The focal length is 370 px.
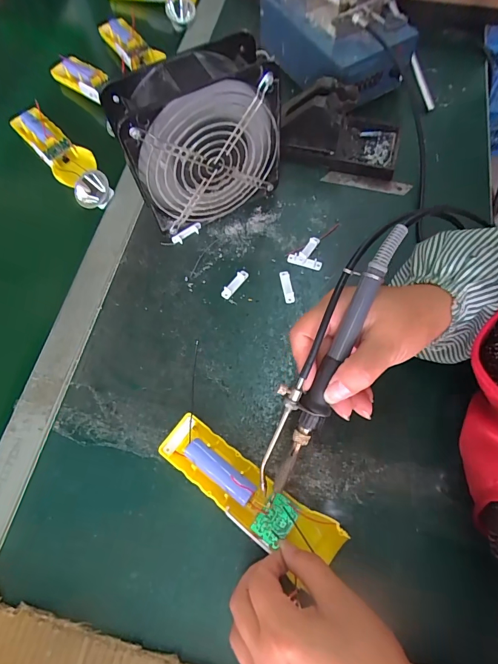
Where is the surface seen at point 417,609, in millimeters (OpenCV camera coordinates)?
(121, 200, 265)

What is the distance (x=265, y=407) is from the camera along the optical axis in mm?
341

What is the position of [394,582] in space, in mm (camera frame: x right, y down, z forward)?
(109, 188, 277)

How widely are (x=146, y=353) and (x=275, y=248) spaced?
18.0cm

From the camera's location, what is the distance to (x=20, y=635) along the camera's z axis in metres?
0.28

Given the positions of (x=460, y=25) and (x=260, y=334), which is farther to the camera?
(x=460, y=25)

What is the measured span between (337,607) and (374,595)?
3.07 inches

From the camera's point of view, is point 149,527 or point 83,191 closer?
point 149,527

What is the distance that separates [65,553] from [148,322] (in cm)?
21.4

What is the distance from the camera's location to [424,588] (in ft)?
0.89

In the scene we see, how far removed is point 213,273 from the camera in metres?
0.40

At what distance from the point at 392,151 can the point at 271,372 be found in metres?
0.31

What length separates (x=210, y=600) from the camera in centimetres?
28.7

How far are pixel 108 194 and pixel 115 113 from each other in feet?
0.47

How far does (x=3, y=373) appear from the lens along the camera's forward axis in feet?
2.05

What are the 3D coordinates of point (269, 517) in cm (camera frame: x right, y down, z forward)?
(1.6, 14.3, 28.3)

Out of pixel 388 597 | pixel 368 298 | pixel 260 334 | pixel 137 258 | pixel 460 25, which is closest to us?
pixel 368 298

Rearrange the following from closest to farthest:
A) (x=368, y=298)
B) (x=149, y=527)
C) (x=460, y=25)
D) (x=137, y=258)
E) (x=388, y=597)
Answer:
(x=368, y=298) < (x=388, y=597) < (x=149, y=527) < (x=137, y=258) < (x=460, y=25)

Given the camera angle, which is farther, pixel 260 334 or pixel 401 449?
pixel 260 334

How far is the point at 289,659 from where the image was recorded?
0.20 meters

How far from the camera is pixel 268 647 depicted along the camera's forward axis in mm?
206

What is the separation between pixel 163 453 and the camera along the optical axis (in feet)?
1.04

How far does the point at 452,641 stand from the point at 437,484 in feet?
0.34
